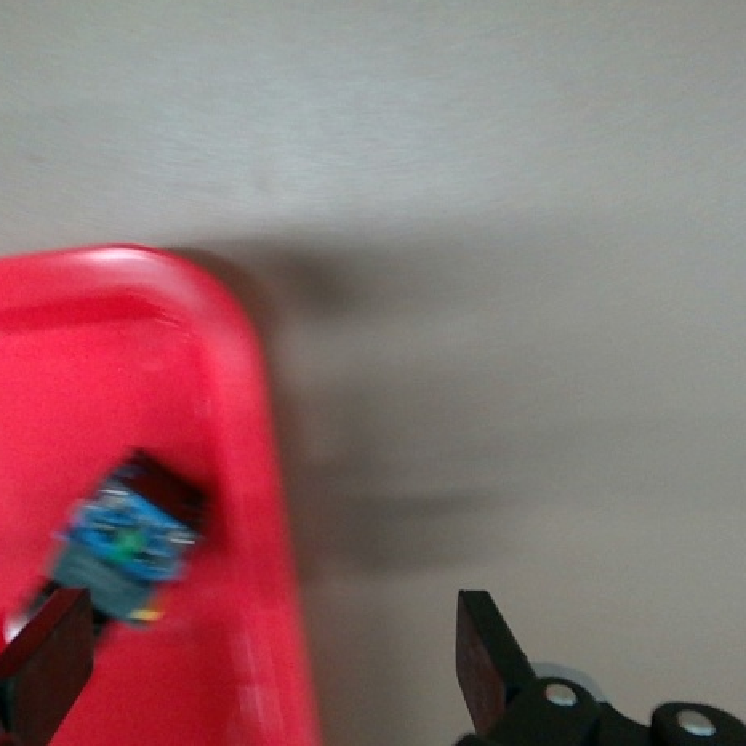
- lateral move to align with the dark switch @ column 132, row 537: Left: 0.046 m
- the dark switch @ column 132, row 537 height off gripper centerline, wrist view: Up: 0.009 m
- TCP approach offset of the dark switch @ column 132, row 537: 0.025 m
